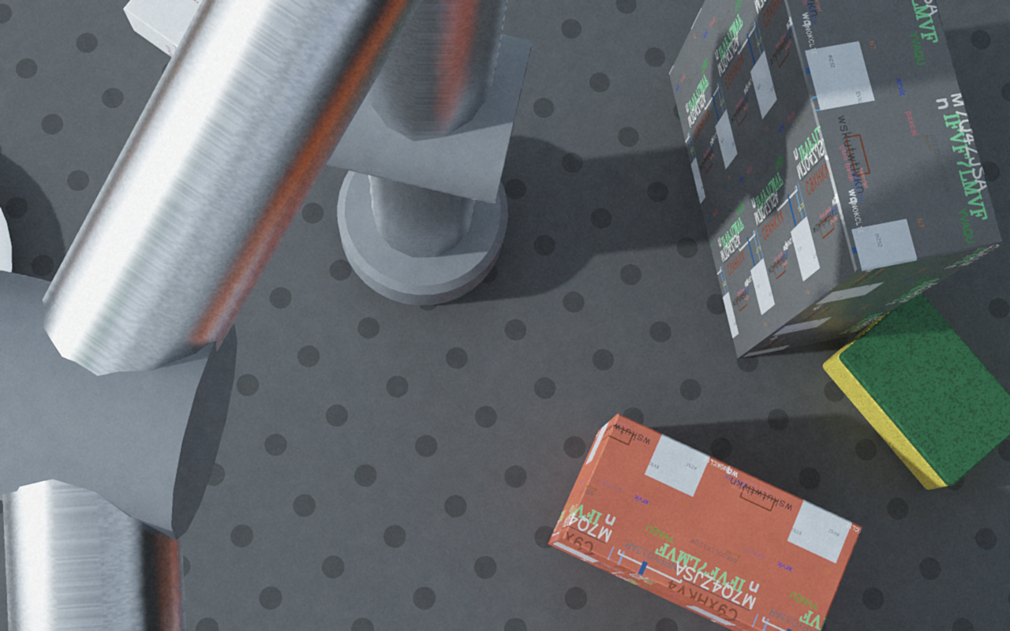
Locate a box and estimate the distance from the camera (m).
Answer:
[828, 162], 0.564 m

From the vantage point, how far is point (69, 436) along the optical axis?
39.5cm

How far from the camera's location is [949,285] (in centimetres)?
77.4

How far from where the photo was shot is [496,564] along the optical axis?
2.392ft

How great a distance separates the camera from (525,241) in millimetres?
764

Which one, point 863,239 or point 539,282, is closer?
point 863,239

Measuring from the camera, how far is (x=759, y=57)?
623 mm

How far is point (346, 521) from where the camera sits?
72.9 centimetres

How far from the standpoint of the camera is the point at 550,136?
0.78m

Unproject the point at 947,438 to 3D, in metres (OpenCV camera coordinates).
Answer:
(0.226, 0.063, 0.721)

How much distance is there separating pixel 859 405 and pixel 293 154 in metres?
0.45

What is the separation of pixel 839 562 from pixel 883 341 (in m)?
0.13

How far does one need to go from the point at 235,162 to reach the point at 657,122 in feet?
1.44

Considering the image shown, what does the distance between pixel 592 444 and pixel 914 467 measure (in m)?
0.17

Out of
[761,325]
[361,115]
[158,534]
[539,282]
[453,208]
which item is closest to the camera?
[158,534]

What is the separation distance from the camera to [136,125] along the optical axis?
15.45 inches

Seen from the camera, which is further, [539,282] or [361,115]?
[539,282]

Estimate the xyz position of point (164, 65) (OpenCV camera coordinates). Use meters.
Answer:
(-0.186, -0.136, 0.770)
